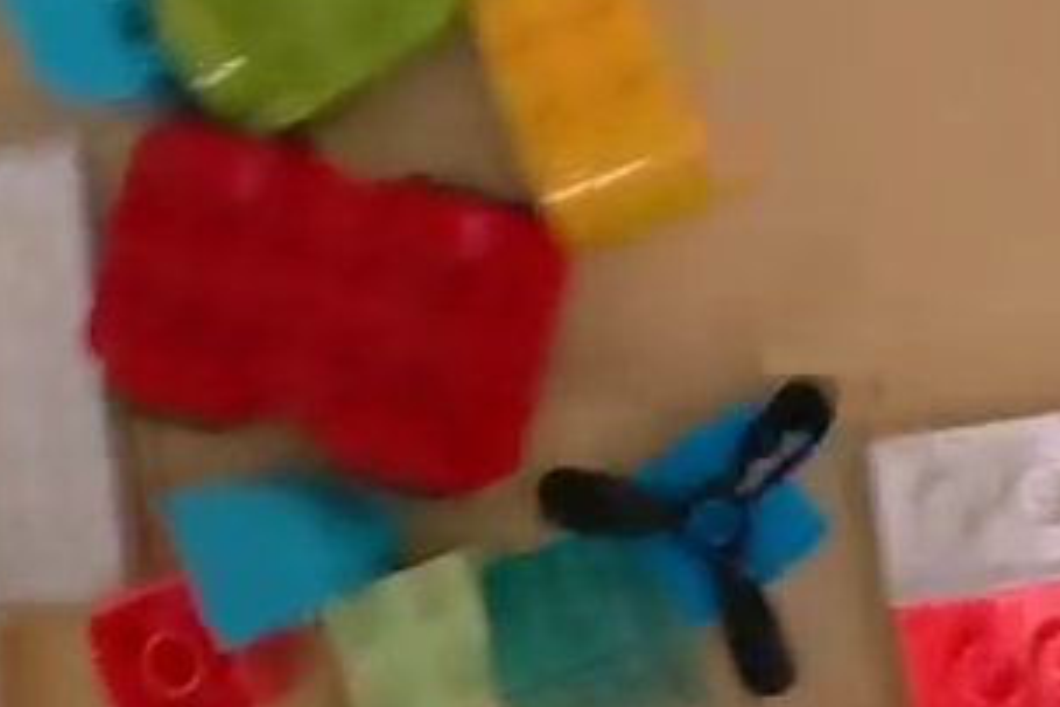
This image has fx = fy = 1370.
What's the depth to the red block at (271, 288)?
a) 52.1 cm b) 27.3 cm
b
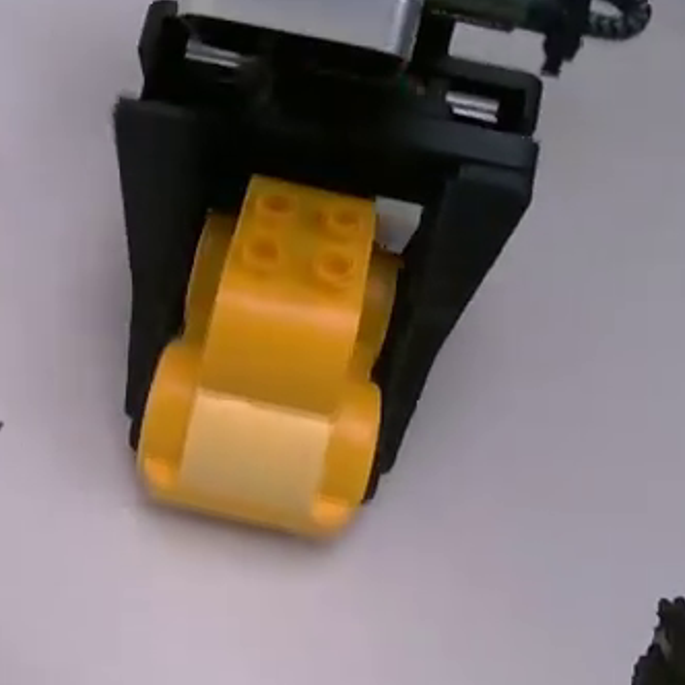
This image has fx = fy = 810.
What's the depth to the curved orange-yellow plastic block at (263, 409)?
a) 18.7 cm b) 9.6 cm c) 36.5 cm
a
